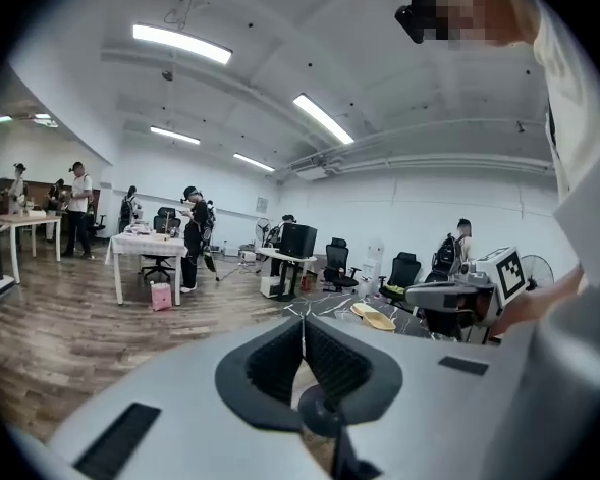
1. I'd like to know the distance between the surface at [353, 123] and the surface at [397, 169]. I need it in m.
1.32 m
2. please estimate depth for the surface at [283, 184]
I need it in m.
5.67 m
3. The surface at [343, 253] — depth (m)?
2.91 m
4. Looking at this photo, would you say the surface at [435, 178] is nearer to the camera than the surface at [268, 124]?
yes
5. If I'm looking through this camera, how far away is the surface at [397, 169] (m)?
2.77 m
6. Is the surface at [353, 123] in excess of 2 m from the lens?
yes
